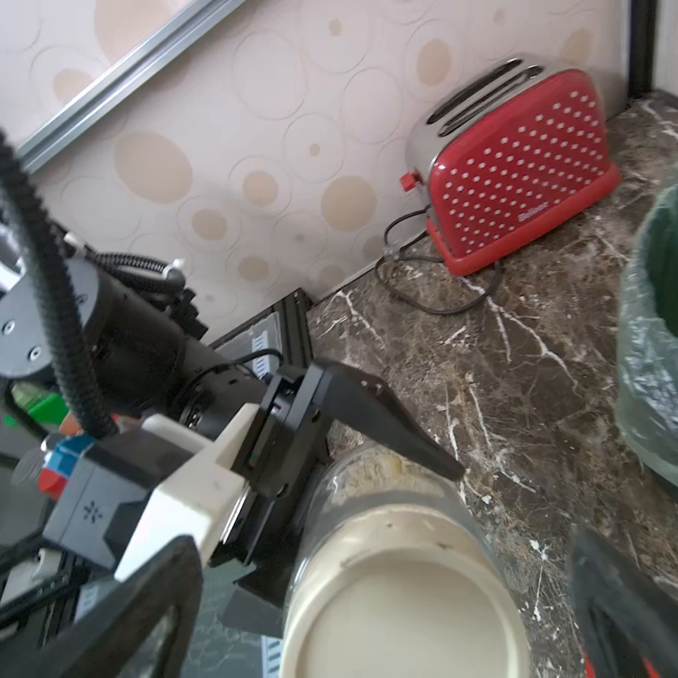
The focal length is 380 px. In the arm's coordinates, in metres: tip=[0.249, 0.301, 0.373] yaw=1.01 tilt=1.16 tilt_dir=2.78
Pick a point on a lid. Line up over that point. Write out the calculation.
Lid: at (406, 611)
Going straight down, the gripper lands at: (422, 569)
Offset right in the picture ≈ -0.009 m
Offset up in the picture ≈ -0.009 m
Picture right, in the arm's axes = (cos(yaw), sin(yaw)) = (cos(1.01), sin(1.01)) = (0.532, 0.847)
Picture up, in the arm's axes = (-sin(yaw), cos(yaw)) = (-0.847, 0.532)
Move = offset right * picture right + offset up * picture up = -0.009 * (0.532, 0.847) + (-0.009) * (-0.847, 0.532) = (0.003, -0.012) m
Goal = tip + move = (0.249, 0.301) + (0.003, -0.012) = (0.252, 0.289) m
Distance to move = sqrt(0.003^2 + (-0.012)^2) = 0.012 m
Lined up already (within 0.02 m)? 0.012 < 0.02, so yes
